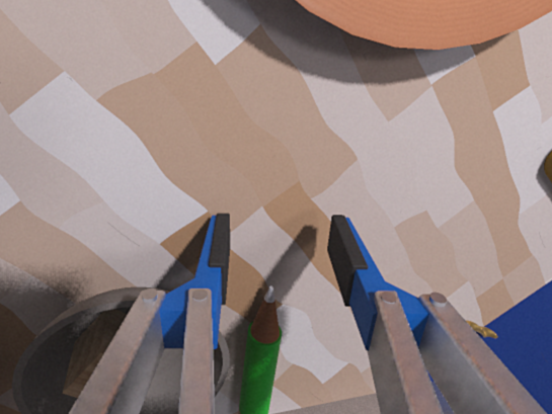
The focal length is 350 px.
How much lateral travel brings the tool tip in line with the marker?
8mm to the left
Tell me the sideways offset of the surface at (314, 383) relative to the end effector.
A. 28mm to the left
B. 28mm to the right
B
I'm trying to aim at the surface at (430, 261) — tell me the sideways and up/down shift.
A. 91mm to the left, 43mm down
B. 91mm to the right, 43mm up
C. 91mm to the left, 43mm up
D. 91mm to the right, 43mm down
D
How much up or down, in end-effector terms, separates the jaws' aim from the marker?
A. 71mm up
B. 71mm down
B
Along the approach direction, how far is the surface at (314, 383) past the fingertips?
15mm
